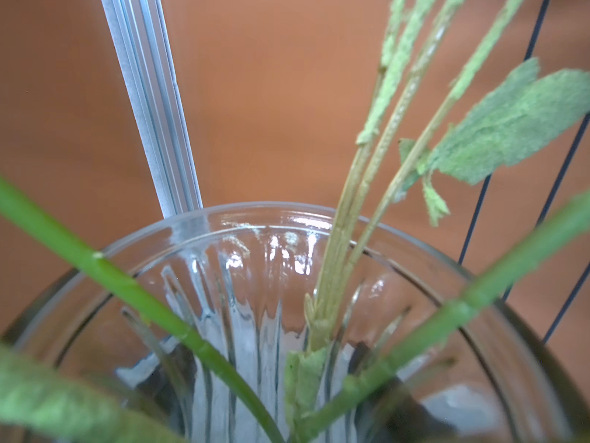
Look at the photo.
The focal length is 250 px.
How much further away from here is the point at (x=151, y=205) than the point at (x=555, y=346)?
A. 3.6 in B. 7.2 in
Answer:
A
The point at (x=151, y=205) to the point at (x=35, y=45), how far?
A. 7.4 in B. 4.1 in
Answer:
A
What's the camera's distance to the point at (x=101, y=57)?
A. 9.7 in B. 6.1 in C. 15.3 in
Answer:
A
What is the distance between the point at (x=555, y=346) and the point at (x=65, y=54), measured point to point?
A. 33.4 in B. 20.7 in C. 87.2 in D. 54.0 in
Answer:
B
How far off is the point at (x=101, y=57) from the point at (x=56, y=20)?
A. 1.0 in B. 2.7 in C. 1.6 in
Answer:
C
